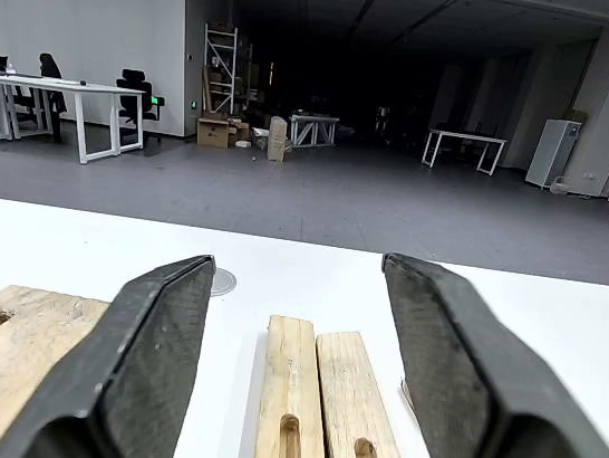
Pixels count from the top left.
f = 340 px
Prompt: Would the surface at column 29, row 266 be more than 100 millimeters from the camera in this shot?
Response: yes

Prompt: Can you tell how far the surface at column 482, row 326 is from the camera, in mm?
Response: approximately 61 millimeters

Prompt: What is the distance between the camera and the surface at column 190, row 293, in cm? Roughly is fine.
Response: approximately 8 centimeters

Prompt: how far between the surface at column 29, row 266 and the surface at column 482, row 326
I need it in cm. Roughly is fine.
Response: approximately 39 centimeters

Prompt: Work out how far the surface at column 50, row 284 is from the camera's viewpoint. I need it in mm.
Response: approximately 299 millimeters

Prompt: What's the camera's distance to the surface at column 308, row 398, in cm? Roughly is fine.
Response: approximately 20 centimeters

